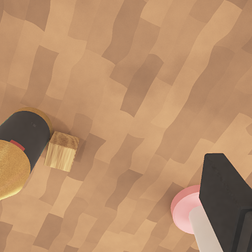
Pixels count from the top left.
From where this photo was taken, how far away is the block @ (61, 151)? Tell me briefly.
0.330 m, roughly.

Tell me the distance between the camera and the bottle @ (3, 161). Answer in a sentence.
The depth is 0.234 m.

Which has the larger depth value, the spot at (15, 133) or the spot at (53, 248)? Answer in a sentence.
That would be the spot at (53, 248).

Which has the lower depth value, the spot at (174, 108) or the spot at (147, 212)? Tell me briefly.
The spot at (174, 108), I think.

Estimate the distance from the camera to the spot at (30, 63). Tell me briefly.
About 0.318 m from the camera.

Depth reading at the spot at (207, 80)? Tell me briefly.
Roughly 0.333 m.

Would you say the spot at (238, 11) lies more than 0.2 m from where the camera is? True or false?
true

